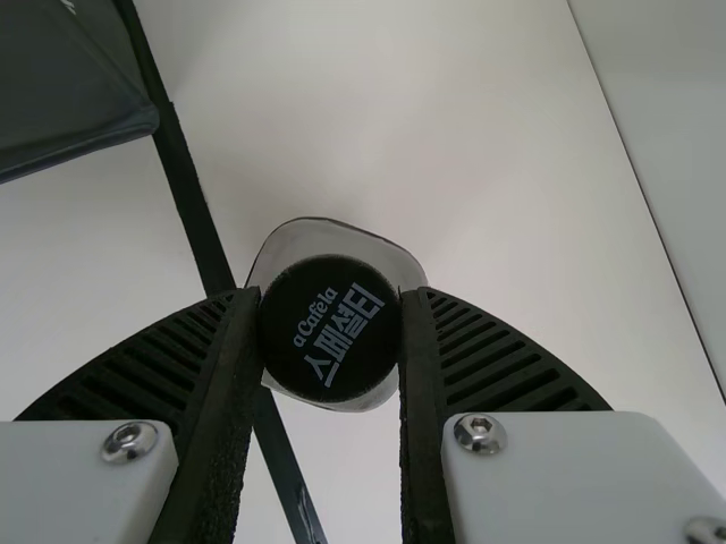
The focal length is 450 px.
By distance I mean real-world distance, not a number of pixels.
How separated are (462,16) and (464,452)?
343mm

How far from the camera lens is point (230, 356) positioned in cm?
9.1

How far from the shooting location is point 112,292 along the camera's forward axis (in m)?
0.277

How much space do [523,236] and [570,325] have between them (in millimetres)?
71

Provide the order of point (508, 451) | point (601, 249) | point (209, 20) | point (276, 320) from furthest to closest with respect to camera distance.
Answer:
point (601, 249), point (209, 20), point (276, 320), point (508, 451)

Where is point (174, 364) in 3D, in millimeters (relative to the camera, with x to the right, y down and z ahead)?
(-37, 18, 87)

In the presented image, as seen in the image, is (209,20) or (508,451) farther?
(209,20)

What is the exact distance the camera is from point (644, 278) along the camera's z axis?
1.061ft

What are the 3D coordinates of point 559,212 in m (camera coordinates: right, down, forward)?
(0.141, -0.043, 0.319)

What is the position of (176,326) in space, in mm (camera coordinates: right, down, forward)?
(-42, 12, 99)

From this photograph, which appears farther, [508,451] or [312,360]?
[312,360]

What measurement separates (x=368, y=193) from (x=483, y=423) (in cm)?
25.1

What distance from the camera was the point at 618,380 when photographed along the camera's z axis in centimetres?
31.4

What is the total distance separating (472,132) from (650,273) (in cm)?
16.7

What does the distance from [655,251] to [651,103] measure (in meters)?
0.105

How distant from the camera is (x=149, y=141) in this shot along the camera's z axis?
288 millimetres

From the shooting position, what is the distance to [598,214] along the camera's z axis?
323 mm

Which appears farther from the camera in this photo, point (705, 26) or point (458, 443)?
point (705, 26)

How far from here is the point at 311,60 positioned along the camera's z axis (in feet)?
1.005

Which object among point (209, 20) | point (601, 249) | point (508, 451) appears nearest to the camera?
point (508, 451)

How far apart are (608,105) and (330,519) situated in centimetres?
35.4

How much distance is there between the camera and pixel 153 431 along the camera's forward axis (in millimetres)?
63

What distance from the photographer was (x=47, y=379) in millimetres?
268
